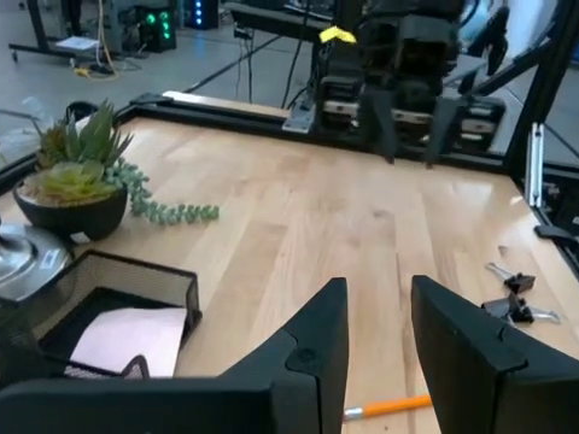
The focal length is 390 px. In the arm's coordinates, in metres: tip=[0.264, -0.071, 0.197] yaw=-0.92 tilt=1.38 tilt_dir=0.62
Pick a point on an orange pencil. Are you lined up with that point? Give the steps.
Orange pencil: pixel (386, 408)
Spot straight below the gripper: below the image
Offset right in the image ≈ 0.060 m
Offset up in the image ≈ 0.099 m
Image right, in the arm's axes = (cos(yaw), sin(yaw)) = (cos(-0.92), sin(-0.92)) = (0.606, -0.796)
Image up, in the arm's axes = (-sin(yaw), cos(yaw)) = (0.796, 0.606)
Move = offset right · image right + offset up · image up = 0.060 · (0.606, -0.796) + 0.099 · (0.796, 0.606) = (0.115, 0.012) m
New position = tip + move = (0.264, -0.071) + (0.115, 0.012) = (0.379, -0.059) m
Length of the move = √(0.115² + 0.012²) = 0.116 m
Lined up (within 0.02 m)? 0.116 ≥ 0.02, so no
